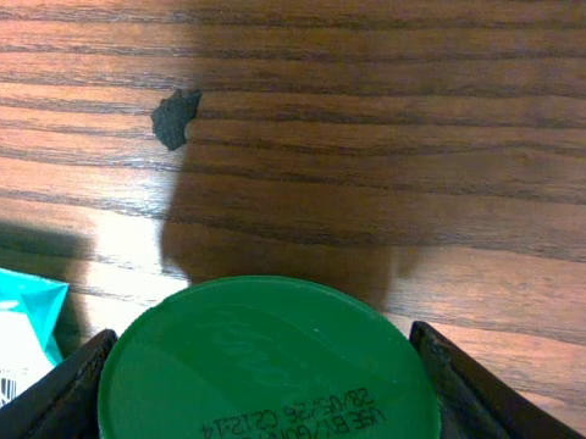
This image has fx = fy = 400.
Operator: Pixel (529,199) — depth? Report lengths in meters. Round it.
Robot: 0.10 m
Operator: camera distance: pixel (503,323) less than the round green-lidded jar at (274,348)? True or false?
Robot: false
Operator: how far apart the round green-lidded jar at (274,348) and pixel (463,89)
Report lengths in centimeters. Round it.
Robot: 7 cm
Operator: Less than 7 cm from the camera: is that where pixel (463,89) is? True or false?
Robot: false
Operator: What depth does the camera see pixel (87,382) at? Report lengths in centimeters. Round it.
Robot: 7 cm
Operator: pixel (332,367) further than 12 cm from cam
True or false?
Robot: false
